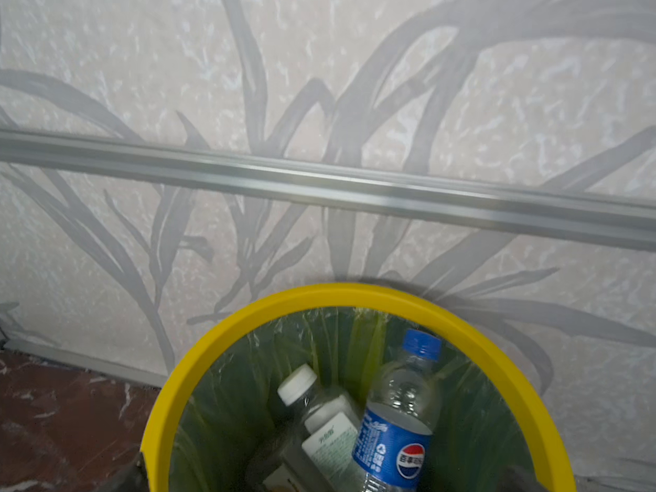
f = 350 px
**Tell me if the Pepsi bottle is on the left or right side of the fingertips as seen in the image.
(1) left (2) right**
(2)

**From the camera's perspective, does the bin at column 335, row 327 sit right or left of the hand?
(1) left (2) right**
(2)

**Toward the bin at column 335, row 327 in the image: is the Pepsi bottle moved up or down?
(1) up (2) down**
(1)

